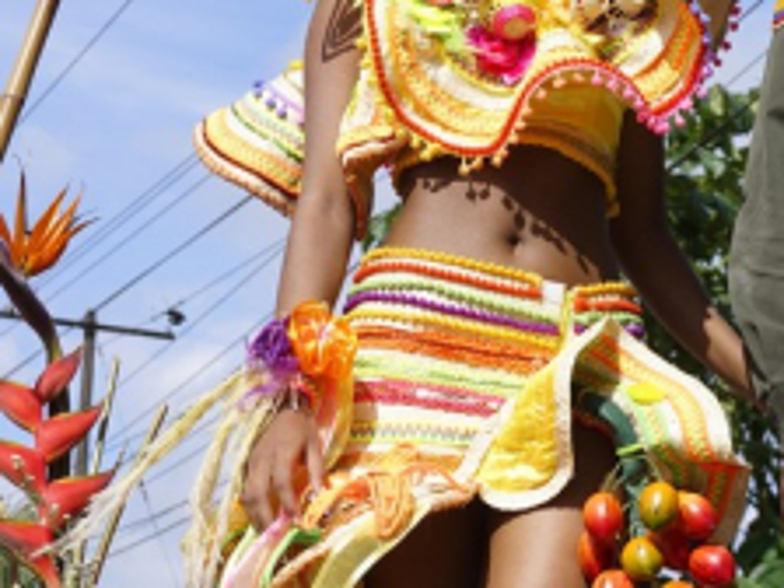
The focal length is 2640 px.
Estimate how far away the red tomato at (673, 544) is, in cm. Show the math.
Edge pixels: (667, 526), (682, 570)
True size ≈ 7.7 cm
Size in the image = √((682 − 667)² + (570 − 526)²) = 46 px
Distance = focal length × true size ÷ size in the image = 2640 × 7.7 ÷ 46 = 441.9 cm
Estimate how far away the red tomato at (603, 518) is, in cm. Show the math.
Edge pixels: (603, 491), (604, 543)
True size ≈ 8.5 cm
Size in the image = √((604 − 603)² + (543 − 491)²) = 52 px
Distance = focal length × true size ÷ size in the image = 2640 × 8.5 ÷ 52 = 431.5 cm
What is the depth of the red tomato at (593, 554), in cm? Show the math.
Edge pixels: (588, 532), (588, 583)
True size ≈ 8.2 cm
Size in the image = 583 − 532 = 51 px
Distance = focal length × true size ÷ size in the image = 2640 × 8.2 ÷ 51 = 424.5 cm
